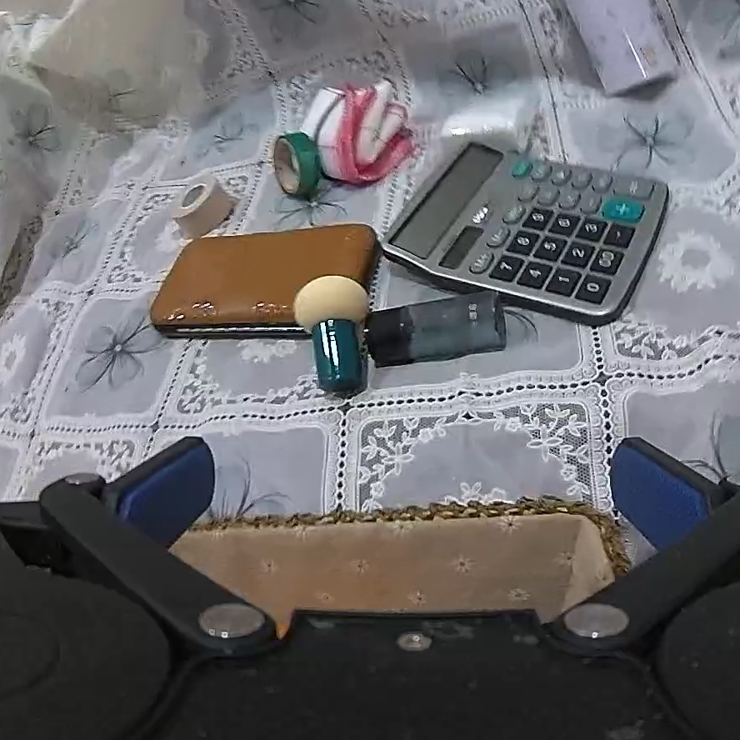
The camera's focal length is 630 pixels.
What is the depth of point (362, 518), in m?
0.27
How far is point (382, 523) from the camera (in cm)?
26.0
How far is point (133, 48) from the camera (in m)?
0.55
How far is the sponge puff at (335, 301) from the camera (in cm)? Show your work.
Real size ≈ 4.0 cm
Edge pixels: (293, 307), (369, 297)
Apparent size = √((369 − 293)² + (307 − 297)²) = 77 px
Depth = focal length × real size ÷ apparent size = 630 × 4.0 ÷ 77 = 32.7 cm
